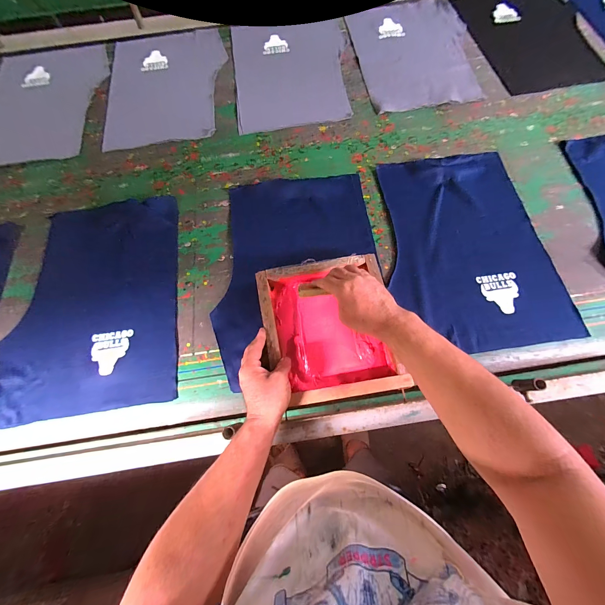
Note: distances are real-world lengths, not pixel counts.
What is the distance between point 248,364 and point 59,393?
397 millimetres

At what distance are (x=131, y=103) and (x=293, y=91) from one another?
46.5cm

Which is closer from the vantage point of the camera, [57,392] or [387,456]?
[57,392]

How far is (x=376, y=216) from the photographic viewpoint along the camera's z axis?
2.112ft

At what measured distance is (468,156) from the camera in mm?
681

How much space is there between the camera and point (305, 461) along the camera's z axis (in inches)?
47.37

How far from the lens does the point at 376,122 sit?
2.422ft

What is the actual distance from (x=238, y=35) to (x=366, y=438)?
1566 mm

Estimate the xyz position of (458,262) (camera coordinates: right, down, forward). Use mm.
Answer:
(335, -86, 589)

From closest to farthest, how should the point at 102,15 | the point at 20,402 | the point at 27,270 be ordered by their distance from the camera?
1. the point at 20,402
2. the point at 27,270
3. the point at 102,15

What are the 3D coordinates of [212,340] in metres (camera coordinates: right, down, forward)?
(-0.181, 0.077, 0.553)

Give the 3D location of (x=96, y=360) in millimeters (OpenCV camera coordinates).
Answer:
(-412, 116, 547)

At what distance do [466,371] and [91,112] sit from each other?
109.5 cm

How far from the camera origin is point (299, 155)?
2.321ft

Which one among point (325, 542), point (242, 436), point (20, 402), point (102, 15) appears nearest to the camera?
point (325, 542)

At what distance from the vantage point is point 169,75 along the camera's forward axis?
2.700ft

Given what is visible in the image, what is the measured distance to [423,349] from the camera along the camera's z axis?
370mm

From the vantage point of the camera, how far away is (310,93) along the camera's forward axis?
0.781m

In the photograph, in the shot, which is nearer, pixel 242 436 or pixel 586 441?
pixel 242 436

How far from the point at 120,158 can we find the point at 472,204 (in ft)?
2.917

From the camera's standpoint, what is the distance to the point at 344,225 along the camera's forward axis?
0.632 m

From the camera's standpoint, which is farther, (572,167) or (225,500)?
(572,167)

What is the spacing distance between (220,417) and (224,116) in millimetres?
775
